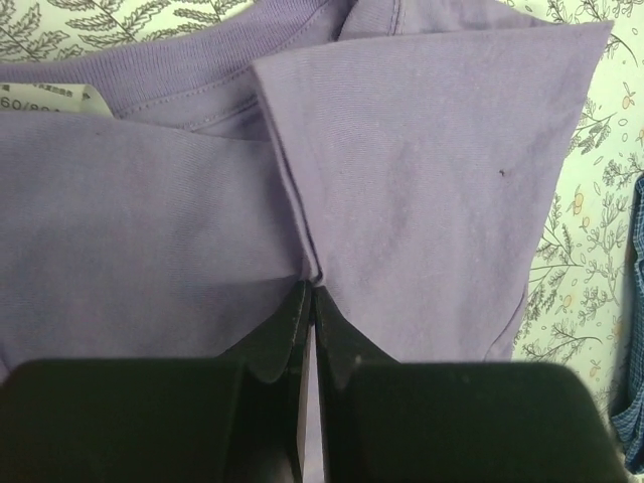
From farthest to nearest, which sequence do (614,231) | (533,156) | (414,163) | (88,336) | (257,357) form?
(614,231) → (533,156) → (414,163) → (88,336) → (257,357)

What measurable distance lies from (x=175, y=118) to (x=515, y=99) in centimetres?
15.6

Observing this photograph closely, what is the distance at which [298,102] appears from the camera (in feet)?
0.44

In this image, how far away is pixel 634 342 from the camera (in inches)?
12.79

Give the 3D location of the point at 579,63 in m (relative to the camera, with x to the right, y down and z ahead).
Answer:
(0.136, -0.093, 0.200)

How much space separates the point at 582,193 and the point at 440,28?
159 mm

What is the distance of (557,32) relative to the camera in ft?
0.61

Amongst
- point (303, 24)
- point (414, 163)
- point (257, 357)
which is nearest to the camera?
point (257, 357)

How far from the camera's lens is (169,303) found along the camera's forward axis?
0.12 metres

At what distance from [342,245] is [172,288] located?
0.211ft

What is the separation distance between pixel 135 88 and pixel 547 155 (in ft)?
0.66

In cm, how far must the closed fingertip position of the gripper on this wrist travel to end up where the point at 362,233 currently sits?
3.2

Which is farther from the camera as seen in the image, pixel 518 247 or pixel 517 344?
pixel 517 344

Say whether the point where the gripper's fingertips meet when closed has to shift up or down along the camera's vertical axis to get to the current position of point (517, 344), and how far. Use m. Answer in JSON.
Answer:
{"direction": "down", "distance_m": 0.044}

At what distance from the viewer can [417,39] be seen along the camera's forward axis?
152mm

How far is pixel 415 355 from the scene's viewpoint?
0.19 m

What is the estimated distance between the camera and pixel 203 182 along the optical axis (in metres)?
0.12

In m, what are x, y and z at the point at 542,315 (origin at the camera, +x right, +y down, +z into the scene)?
(0.148, 0.046, 0.254)

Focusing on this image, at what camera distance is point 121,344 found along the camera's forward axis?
4.70 inches

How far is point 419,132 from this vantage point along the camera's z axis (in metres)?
0.17

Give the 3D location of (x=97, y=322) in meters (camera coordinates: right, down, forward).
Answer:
(-0.064, 0.023, 0.115)

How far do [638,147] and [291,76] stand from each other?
275 mm

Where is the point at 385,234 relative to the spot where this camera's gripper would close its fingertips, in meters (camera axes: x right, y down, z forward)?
(0.031, -0.022, 0.014)

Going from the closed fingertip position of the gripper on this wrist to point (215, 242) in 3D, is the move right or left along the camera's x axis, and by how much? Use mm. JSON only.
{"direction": "left", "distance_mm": 31}

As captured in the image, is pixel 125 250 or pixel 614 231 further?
pixel 614 231

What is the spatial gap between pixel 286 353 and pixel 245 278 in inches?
2.37

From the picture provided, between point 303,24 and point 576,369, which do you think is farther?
point 576,369
